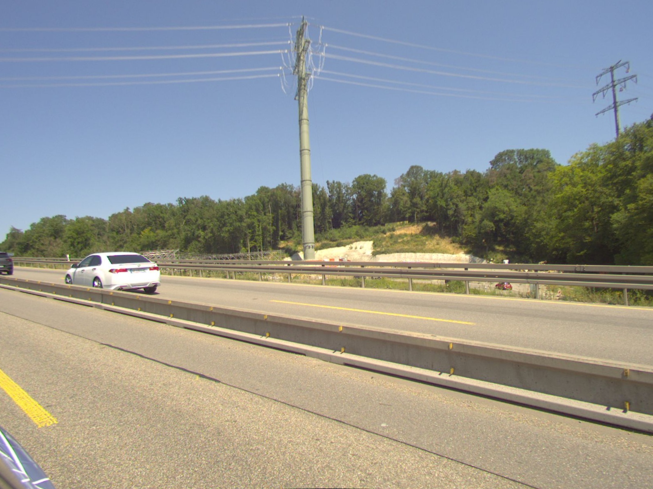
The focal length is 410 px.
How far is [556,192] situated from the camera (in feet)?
256

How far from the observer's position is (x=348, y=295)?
40.5ft

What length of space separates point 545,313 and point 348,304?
453cm

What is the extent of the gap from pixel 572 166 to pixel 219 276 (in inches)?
3100

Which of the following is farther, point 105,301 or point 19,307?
point 19,307

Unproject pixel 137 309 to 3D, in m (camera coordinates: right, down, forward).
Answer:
(-4.19, 1.41, 9.06)

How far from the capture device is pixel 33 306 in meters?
11.7

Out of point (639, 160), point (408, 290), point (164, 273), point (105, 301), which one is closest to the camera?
point (105, 301)

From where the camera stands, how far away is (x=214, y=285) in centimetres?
1717

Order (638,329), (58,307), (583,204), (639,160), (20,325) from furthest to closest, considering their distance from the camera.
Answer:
(583,204) → (639,160) → (58,307) → (20,325) → (638,329)

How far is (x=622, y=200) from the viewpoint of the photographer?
64.8 meters

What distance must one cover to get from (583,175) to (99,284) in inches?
3339

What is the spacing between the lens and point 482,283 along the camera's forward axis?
42.0 ft

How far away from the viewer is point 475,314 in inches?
335

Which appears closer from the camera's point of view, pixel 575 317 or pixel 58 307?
pixel 575 317

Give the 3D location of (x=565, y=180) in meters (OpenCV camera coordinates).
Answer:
(45.70, -11.94, 77.16)

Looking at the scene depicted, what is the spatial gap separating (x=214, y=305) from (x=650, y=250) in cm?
5692

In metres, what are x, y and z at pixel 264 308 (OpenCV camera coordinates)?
(-1.54, 1.54, 10.13)

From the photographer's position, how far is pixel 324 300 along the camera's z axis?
11.6m

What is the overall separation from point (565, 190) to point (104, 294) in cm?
8370

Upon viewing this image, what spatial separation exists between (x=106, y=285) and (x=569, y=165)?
8666 cm

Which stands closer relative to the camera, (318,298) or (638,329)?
(638,329)

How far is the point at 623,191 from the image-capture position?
223ft
